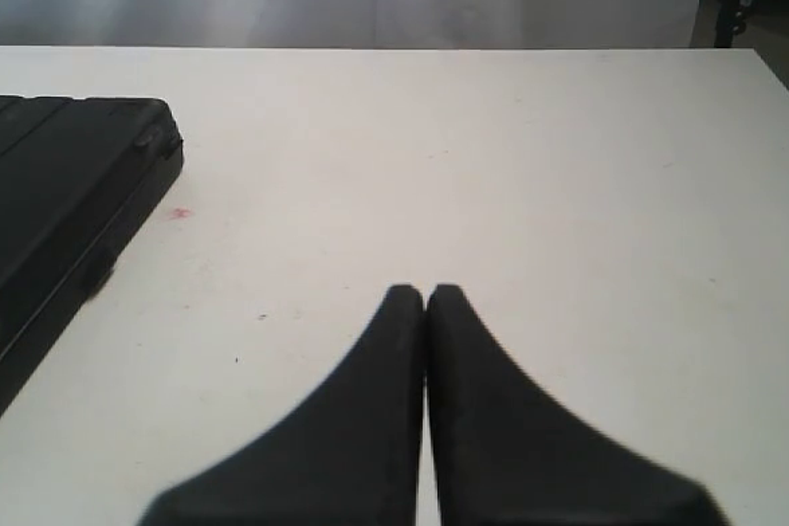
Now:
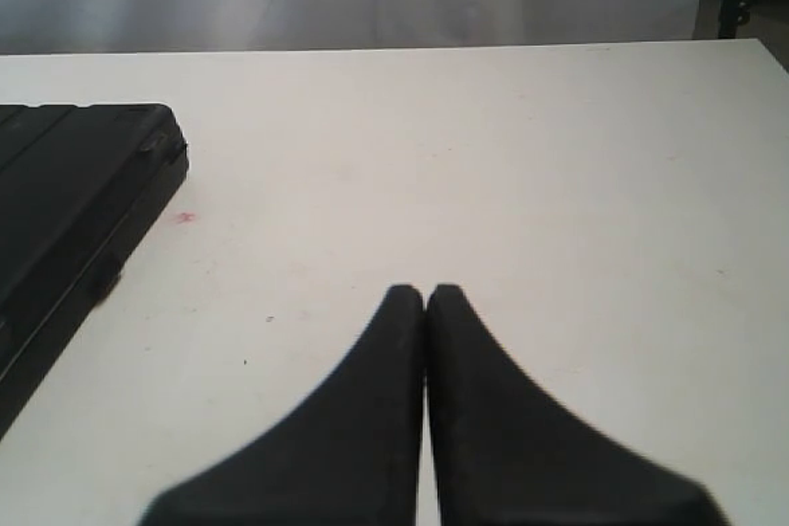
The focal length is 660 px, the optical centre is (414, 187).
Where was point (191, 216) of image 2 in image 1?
[185, 212]
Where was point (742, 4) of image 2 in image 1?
[739, 14]
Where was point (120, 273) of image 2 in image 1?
[112, 267]
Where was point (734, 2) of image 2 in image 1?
[731, 11]
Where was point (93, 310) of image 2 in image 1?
[84, 305]
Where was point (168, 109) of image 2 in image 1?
[164, 104]
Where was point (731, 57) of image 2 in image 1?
[728, 66]
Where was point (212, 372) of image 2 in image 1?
[204, 370]
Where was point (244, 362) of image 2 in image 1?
[236, 361]
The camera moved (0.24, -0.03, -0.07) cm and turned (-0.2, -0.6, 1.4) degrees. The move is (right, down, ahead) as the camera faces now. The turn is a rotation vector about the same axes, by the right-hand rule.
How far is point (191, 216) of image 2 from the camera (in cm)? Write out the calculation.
Match in image 1: (185, 212)
Lens distortion: small
Corrected for the turn = (185, 212) rotated by (0.2, 0.6, -1.4) degrees = (193, 215)
Disparity in x = 193 − 191 = 2 px, too small to triangulate
Depth by eye ≈ 45.6 cm
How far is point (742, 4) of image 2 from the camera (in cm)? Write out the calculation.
Match in image 1: (739, 14)
Lens distortion: small
Corrected for the turn = (739, 14) rotated by (0.2, 0.6, -1.4) degrees = (744, 3)
Disparity in x = 744 − 742 = 2 px, too small to triangulate
Depth by eye ≈ 87.2 cm
